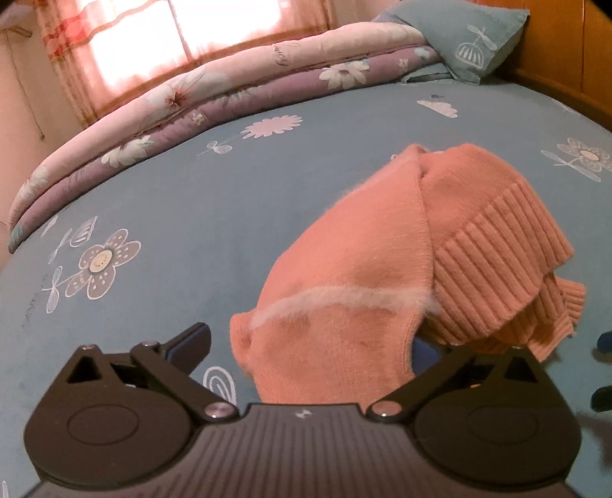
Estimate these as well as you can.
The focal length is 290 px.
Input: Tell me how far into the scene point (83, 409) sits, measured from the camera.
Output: Approximately 4.5 cm.
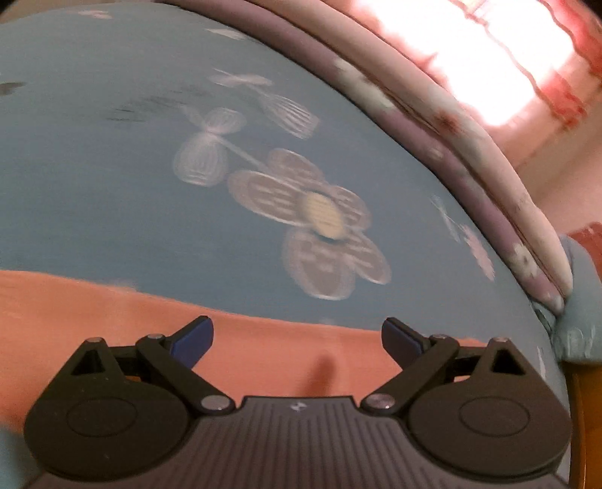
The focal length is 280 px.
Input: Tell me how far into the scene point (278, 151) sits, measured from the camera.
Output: Approximately 29.0 cm.
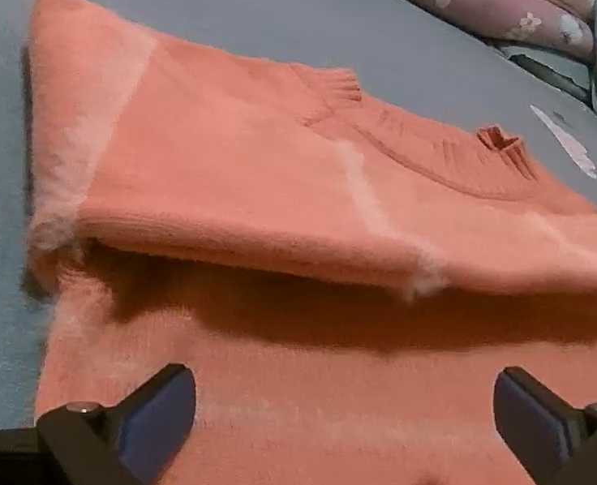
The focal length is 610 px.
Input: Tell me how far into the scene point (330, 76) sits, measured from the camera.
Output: Approximately 37.2 cm.
